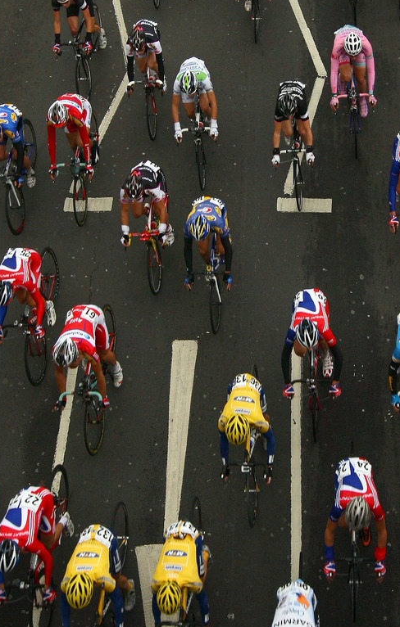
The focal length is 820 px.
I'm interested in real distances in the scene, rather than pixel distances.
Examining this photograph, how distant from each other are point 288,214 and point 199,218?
3046mm

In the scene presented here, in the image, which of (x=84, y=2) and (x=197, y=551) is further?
(x=84, y=2)

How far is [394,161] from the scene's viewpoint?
12.4 metres

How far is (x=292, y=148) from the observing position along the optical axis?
1410 cm

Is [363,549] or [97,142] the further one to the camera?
[97,142]

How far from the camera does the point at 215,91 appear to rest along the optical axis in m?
16.4

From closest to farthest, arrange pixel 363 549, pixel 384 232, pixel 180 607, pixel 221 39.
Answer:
1. pixel 180 607
2. pixel 363 549
3. pixel 384 232
4. pixel 221 39

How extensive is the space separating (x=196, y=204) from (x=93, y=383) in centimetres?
307

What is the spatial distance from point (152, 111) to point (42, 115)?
93.1 inches

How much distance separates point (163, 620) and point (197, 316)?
5135 millimetres

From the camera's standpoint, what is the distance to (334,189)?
48.6 ft

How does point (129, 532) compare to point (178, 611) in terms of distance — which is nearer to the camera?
point (178, 611)

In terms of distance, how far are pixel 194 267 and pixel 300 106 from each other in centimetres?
321

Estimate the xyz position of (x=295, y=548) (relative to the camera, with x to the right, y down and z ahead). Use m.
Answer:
(1.30, 3.21, 11.26)

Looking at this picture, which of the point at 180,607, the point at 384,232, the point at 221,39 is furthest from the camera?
the point at 221,39

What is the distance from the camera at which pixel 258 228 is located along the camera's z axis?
1445 centimetres

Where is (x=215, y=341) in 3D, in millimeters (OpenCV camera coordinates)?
(259, 454, 13267)

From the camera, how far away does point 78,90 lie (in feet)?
54.6

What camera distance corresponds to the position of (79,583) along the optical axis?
9.23m

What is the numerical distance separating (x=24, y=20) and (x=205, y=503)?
475 inches

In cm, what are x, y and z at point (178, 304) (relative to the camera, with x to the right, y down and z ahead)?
(-36, -15, 1379)

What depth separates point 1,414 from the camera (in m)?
13.0

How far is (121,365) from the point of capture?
1317cm
